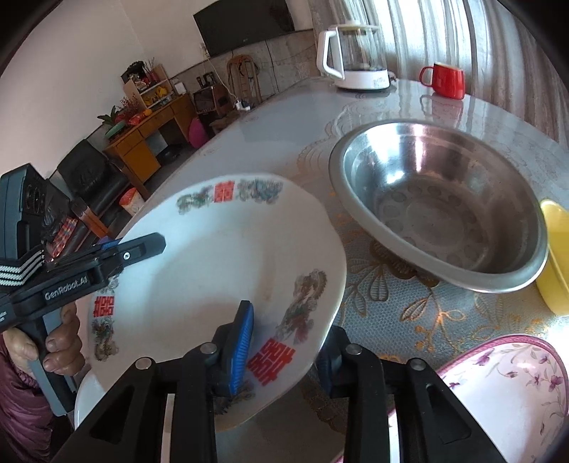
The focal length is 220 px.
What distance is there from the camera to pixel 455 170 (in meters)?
0.137

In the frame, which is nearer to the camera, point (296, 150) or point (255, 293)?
point (255, 293)

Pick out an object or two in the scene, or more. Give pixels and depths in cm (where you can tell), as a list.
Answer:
- yellow bowl [555, 256]
- steel bowl [437, 214]: 14.7 cm
- floral plate [505, 392]

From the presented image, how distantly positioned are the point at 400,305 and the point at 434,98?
49.8cm

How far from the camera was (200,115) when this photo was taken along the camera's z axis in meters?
2.078

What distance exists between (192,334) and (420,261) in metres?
0.146

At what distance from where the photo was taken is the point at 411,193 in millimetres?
162

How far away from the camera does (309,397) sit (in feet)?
0.342

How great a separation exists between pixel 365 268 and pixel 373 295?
0.070ft

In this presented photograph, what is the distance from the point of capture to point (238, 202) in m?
0.180

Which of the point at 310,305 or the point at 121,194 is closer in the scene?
the point at 310,305

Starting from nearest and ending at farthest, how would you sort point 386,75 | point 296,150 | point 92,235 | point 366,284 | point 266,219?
1. point 366,284
2. point 266,219
3. point 296,150
4. point 386,75
5. point 92,235

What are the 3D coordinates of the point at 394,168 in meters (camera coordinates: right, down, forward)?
(0.104, -0.073, 0.166)

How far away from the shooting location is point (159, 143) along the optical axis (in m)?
2.326

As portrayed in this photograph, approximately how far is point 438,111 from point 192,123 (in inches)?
102.15

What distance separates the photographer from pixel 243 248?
6.47 inches

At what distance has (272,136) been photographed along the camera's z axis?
0.979 feet

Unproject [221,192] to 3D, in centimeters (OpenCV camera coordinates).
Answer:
(-5.2, -5.2, 18.8)
